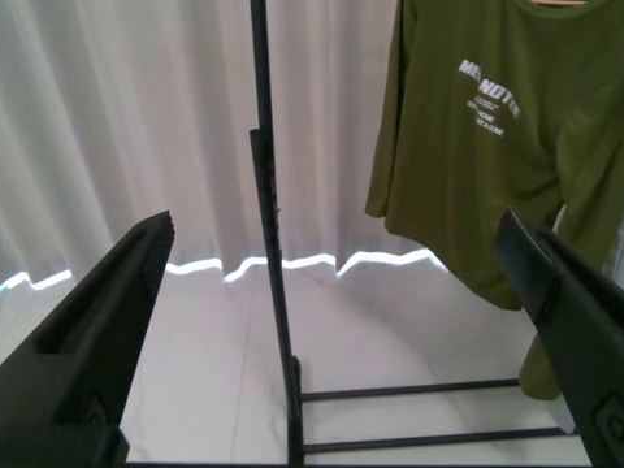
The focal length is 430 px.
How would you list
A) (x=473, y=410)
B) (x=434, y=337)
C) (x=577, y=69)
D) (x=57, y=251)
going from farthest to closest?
(x=57, y=251) → (x=434, y=337) → (x=473, y=410) → (x=577, y=69)

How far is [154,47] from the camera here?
3.807 feet

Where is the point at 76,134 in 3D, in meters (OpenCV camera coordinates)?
(-0.708, -0.299, 1.242)

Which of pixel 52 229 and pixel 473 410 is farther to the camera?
pixel 52 229

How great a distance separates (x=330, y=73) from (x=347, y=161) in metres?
0.282

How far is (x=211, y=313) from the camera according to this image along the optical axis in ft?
4.484

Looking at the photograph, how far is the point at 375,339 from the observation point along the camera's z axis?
4.158 ft

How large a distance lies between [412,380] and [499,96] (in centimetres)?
80.2

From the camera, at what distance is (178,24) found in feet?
3.699

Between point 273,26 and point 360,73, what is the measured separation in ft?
0.918

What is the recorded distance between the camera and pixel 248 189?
1438 millimetres

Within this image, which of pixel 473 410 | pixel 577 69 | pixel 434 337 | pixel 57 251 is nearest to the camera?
pixel 577 69

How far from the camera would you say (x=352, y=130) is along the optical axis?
4.365 feet

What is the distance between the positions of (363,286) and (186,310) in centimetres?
59.8

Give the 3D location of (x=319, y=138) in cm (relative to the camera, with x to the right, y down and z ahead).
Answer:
(2.2, -30.6, 135.9)

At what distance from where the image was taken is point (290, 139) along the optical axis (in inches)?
53.27

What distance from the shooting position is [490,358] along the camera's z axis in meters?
1.196

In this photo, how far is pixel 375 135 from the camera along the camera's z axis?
133.8 cm

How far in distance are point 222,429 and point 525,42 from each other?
100.6 cm

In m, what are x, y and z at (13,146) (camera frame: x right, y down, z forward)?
(-0.915, -0.270, 1.259)

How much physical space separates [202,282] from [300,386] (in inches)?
22.63

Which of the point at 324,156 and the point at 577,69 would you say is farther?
the point at 324,156
